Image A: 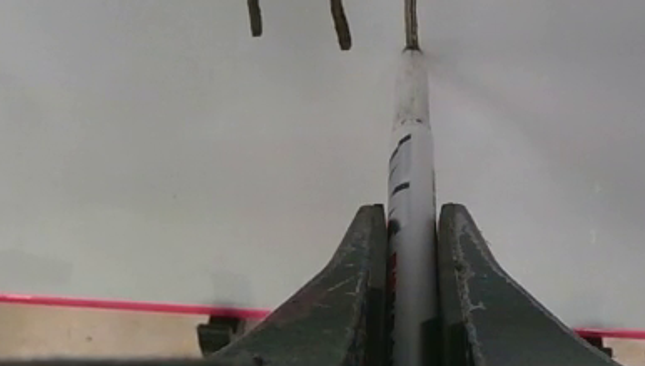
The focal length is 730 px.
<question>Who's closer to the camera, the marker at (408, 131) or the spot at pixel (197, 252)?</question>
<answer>the marker at (408, 131)</answer>
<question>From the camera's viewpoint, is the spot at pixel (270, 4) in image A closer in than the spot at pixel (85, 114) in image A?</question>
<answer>yes</answer>
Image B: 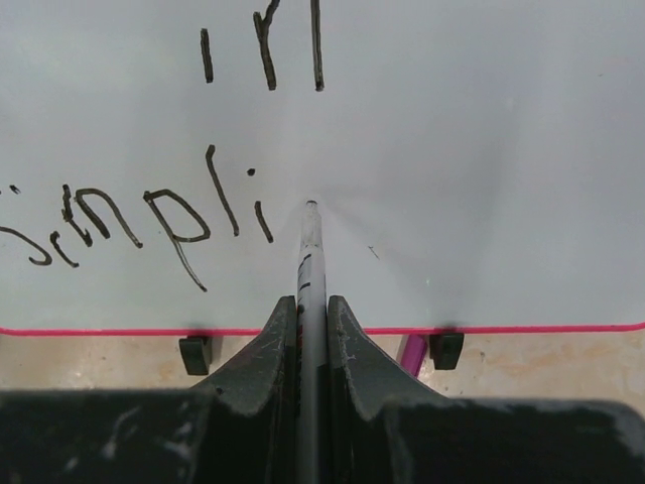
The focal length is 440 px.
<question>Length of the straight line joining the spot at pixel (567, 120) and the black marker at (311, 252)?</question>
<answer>11.0cm</answer>
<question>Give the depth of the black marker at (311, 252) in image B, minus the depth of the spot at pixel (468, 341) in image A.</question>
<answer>8.7cm</answer>
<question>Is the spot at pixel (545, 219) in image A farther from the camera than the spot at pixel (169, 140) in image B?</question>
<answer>yes</answer>
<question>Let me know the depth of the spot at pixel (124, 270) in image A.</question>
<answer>29.5cm</answer>
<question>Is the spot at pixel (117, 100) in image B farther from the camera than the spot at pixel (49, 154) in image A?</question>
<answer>no</answer>
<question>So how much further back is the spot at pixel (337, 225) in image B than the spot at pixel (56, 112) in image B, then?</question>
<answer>3.9cm</answer>
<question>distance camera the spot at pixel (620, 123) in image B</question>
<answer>16.5cm</answer>
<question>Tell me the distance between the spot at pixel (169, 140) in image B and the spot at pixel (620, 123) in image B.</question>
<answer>17.6cm</answer>
